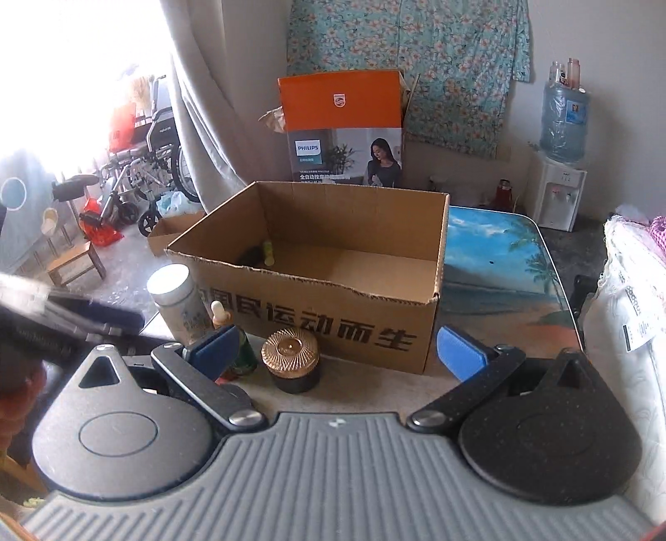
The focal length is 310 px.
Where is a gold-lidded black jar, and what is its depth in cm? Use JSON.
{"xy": [290, 353], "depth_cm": 29.7}
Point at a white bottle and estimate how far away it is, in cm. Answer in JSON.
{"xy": [172, 288], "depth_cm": 29.5}
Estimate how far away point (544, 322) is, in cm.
34.8
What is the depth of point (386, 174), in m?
1.185
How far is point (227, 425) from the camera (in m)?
0.052
